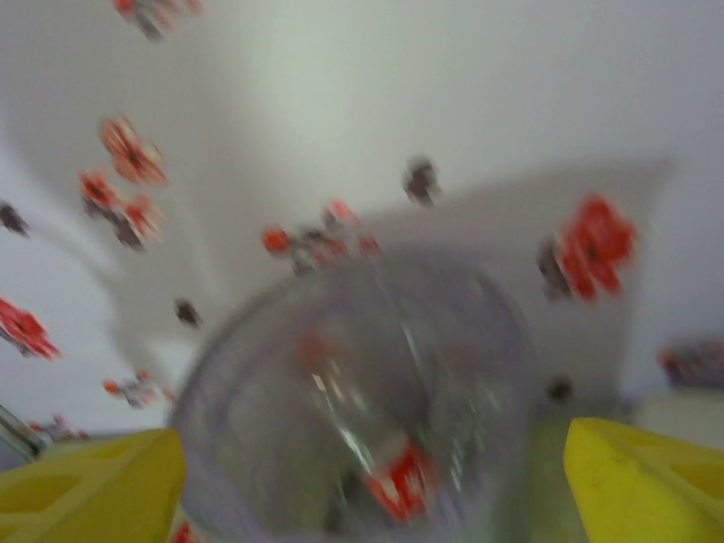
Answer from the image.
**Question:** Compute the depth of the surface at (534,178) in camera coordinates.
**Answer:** around 15.1 inches

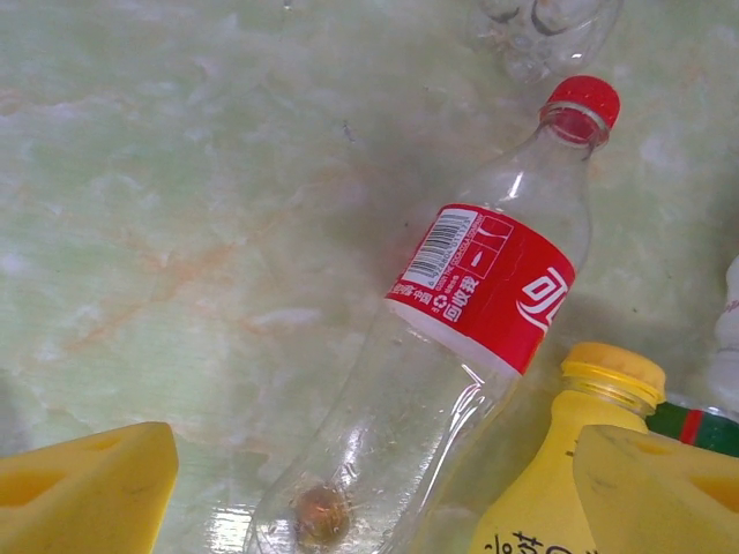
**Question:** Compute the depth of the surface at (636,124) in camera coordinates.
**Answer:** around 9.7 inches

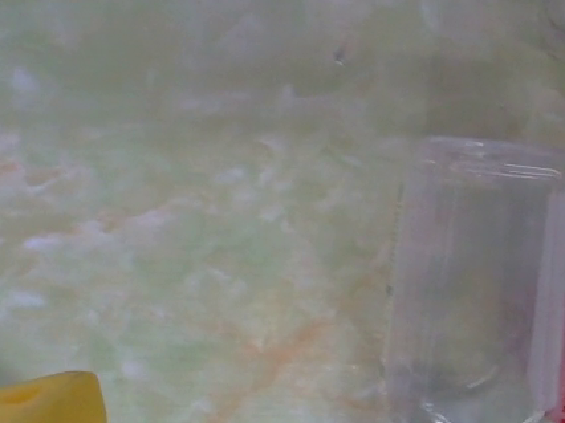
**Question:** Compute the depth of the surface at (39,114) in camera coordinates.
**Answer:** around 9.3 inches

